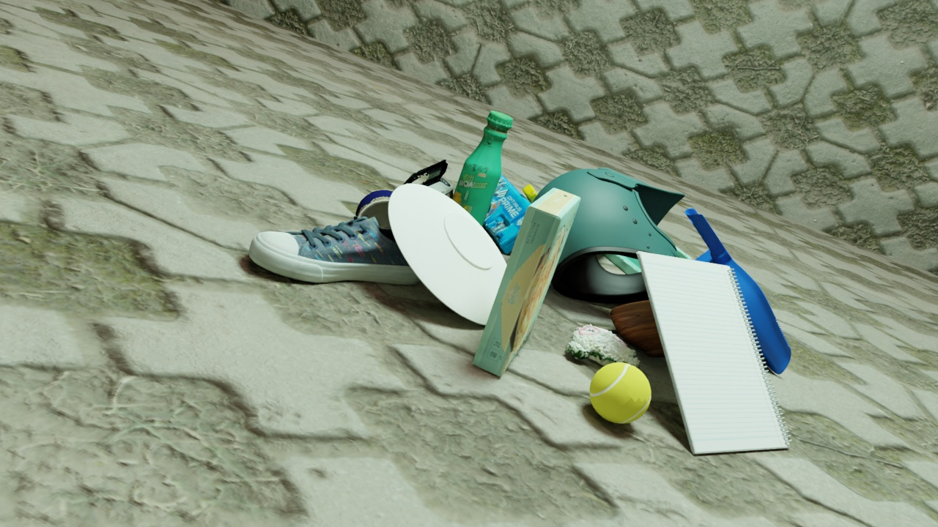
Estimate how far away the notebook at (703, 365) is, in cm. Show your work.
Edges: (687, 259), (741, 452)
Real span ≈ 24.5 cm
Span in the image = √((741 − 687)² + (452 − 259)²) = 200 px
Focal length ≈ 670 px
Depth = focal length × real span / span in the image = 670 × 24.5 / 200 = 82.1 cm
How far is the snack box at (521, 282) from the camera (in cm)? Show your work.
Edges: (560, 189), (491, 373)
Real span ≈ 22.7 cm
Span in the image = √((560 − 491)² + (373 − 189)²) = 197 px
Depth = focal length × real span / span in the image = 670 × 22.7 / 197 = 77.2 cm
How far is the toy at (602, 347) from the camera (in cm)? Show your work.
Edges: (566, 346), (639, 365)
Real span ≈ 9.9 cm
Span in the image = √((639 − 566)² + (365 − 346)²) = 75 px
Depth = focal length × real span / span in the image = 670 × 9.9 / 75 = 88.4 cm
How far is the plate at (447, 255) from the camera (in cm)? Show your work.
Edges: (392, 193), (495, 298)
Real span ≈ 19.5 cm
Span in the image = √((495 − 392)² + (298 − 193)²) = 147 px
Depth = focal length × real span / span in the image = 670 × 19.5 / 147 = 88.9 cm
